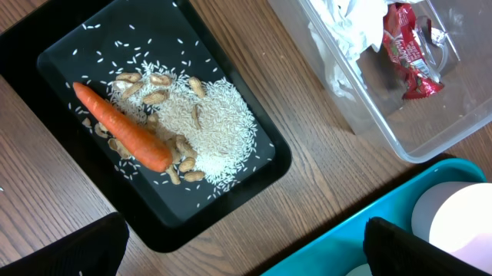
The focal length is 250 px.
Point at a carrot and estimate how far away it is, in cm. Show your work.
Position in the image: (142, 144)
Edge pixels: (74, 89), (167, 166)
Size in the image = sqrt((167 - 74)**2 + (166 - 89)**2) = 121 px
Real size ~ 13.1 cm
Depth = focal length * real size / size in the image = 250 * 13.1 / 121 = 27.1 cm
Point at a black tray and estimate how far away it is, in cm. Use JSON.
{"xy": [164, 232], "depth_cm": 30.2}
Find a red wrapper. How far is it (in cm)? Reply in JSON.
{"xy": [419, 75], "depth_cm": 24.3}
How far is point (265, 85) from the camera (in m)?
0.29
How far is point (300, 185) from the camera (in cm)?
31.5
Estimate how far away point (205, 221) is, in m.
0.29
